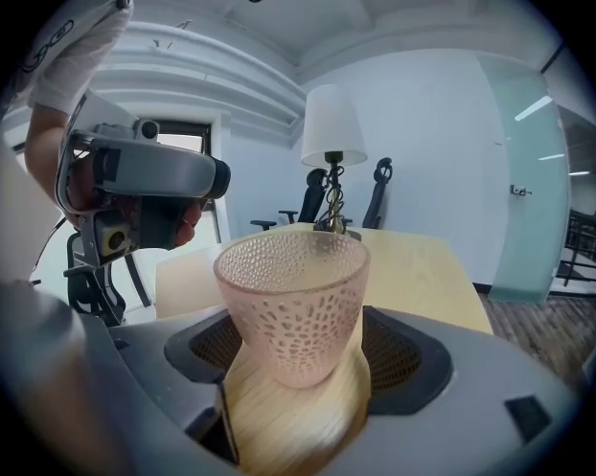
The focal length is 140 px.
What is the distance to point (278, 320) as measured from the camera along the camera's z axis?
0.168 ft

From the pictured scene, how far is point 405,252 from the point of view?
27.9 cm

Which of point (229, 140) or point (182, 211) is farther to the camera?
point (229, 140)

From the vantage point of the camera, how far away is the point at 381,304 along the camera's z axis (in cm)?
14.9

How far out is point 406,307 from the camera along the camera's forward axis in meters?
0.134

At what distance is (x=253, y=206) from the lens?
1.489m

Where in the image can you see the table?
(440,271)

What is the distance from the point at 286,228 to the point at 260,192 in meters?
1.089

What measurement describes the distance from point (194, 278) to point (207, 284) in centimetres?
4.7

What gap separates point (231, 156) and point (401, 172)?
155.8 cm

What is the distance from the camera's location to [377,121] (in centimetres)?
105.6

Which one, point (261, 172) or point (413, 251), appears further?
point (261, 172)

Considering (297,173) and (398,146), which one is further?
(297,173)

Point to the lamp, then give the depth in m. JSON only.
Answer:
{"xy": [333, 137], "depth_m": 0.241}

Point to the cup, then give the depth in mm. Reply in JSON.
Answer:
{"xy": [294, 309], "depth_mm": 50}

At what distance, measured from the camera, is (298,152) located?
170.4cm

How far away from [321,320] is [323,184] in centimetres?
127.0

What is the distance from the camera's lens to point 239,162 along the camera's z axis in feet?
4.234

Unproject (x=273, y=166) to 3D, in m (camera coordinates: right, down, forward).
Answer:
(-0.291, -0.858, 1.608)

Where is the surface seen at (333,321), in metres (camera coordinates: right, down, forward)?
(0.015, 0.035, 0.055)
